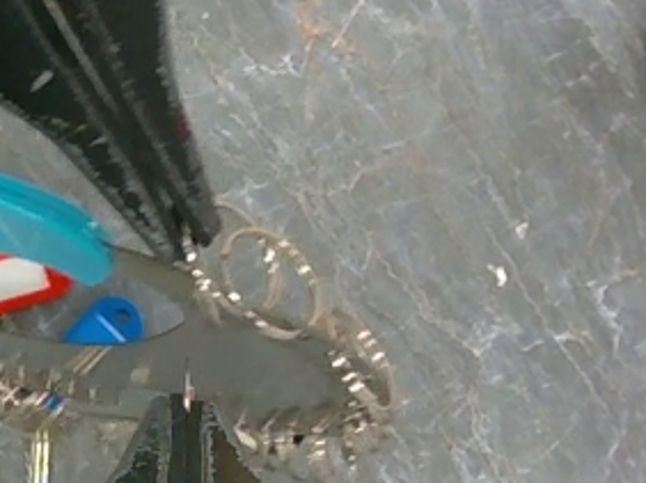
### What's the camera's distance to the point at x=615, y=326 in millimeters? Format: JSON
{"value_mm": 422}

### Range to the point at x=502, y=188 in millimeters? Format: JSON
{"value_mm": 412}

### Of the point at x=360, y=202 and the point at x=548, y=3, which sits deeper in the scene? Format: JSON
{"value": "point at x=548, y=3"}

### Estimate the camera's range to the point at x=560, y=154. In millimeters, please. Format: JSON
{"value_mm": 431}

